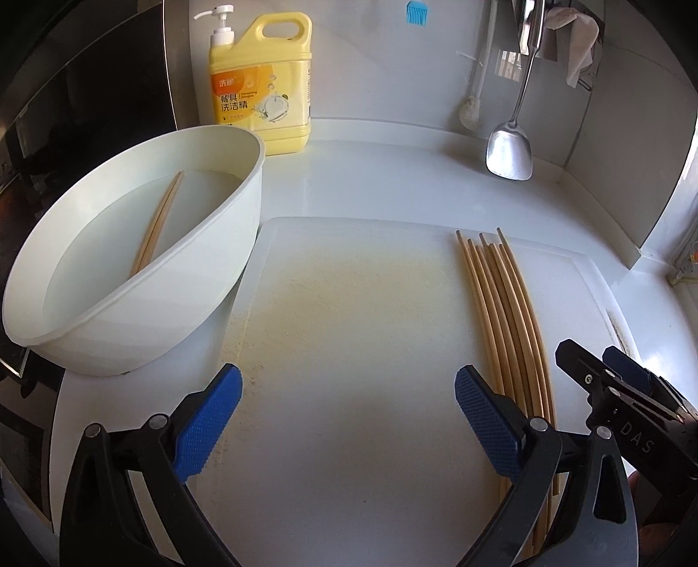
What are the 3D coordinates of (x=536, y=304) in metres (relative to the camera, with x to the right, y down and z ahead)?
(0.155, 0.010, 0.181)

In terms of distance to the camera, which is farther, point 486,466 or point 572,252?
point 572,252

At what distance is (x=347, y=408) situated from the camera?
130 mm

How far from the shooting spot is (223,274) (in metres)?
0.151

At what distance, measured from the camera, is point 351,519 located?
9.3cm

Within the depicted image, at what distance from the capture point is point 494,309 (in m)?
0.169

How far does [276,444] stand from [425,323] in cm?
11.3

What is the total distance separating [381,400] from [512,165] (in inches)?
16.18

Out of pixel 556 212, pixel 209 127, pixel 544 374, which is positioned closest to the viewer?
pixel 544 374

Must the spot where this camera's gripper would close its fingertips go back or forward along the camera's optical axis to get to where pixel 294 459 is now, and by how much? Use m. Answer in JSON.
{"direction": "back", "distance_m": 0.020}

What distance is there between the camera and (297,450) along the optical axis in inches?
4.49

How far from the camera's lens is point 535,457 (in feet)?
0.159

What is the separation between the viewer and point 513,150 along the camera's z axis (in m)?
0.319

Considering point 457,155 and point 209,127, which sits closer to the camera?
point 209,127

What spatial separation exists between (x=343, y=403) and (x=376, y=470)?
40 mm

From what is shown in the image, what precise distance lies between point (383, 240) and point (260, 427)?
0.532ft

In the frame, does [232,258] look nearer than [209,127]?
Yes

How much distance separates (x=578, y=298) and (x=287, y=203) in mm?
309

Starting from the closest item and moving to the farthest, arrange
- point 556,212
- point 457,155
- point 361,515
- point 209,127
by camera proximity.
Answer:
point 361,515 → point 209,127 → point 556,212 → point 457,155

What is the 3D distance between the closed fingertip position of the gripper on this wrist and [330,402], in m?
0.025

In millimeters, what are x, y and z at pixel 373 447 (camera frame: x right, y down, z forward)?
(12, 77, 117)

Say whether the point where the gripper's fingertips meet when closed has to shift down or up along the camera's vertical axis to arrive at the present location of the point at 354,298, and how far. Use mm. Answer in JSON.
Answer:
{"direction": "up", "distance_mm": 30}

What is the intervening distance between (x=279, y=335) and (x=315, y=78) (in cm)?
38.8

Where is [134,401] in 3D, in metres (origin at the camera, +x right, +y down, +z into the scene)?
(-0.141, 0.072, 0.122)

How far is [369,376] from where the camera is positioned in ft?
0.465

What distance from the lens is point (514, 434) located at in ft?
0.199

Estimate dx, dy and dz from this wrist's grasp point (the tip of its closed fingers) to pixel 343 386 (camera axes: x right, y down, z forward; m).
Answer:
(-0.003, 0.016, 0.007)
